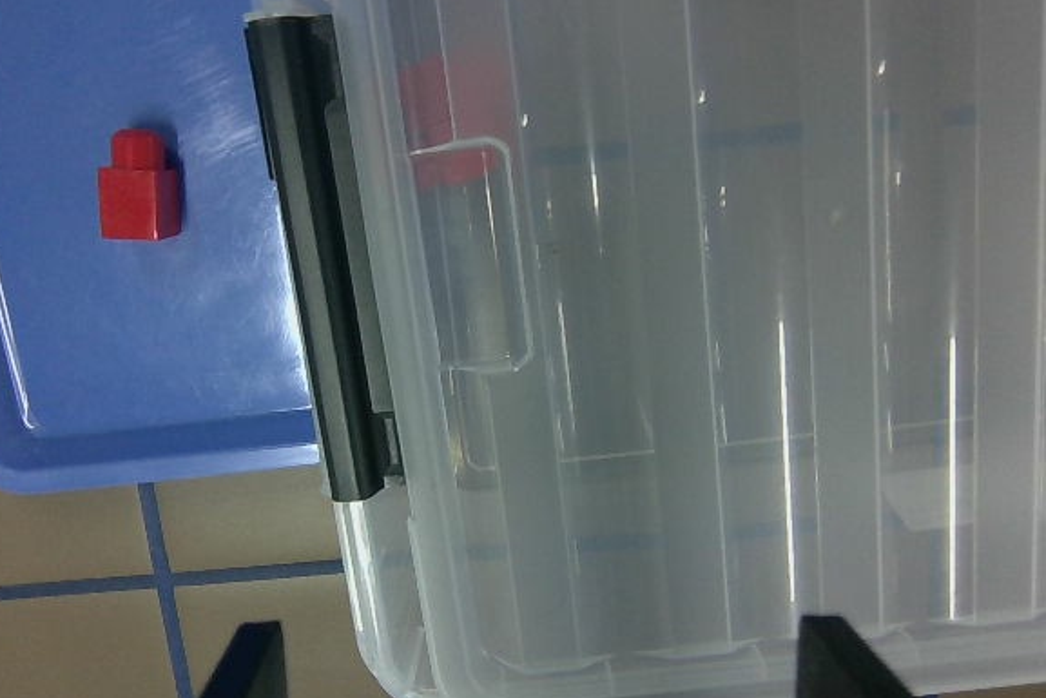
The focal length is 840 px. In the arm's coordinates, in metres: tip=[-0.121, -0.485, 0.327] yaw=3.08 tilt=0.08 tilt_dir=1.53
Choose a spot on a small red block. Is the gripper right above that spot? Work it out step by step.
Small red block: pixel (142, 205)
Spot straight below the gripper: (494, 323)
Offset right in the image ≈ -0.186 m
Offset up in the image ≈ 0.073 m
Image right, in the arm's axes = (cos(yaw), sin(yaw)) = (cos(3.08), sin(3.08)) = (-0.998, 0.062)
Image up, in the arm's axes = (-sin(yaw), cos(yaw)) = (-0.062, -0.998)
Move = offset right × image right + offset up × image up = -0.186 × (-0.998, 0.062) + 0.073 × (-0.062, -0.998) = (0.181, -0.084) m
New position = tip + move = (-0.121, -0.485) + (0.181, -0.084) = (0.060, -0.569) m
Length of the move = √(0.181² + (-0.084)²) = 0.200 m
Lined up (within 0.02 m)? 0.200 ≥ 0.02, so no
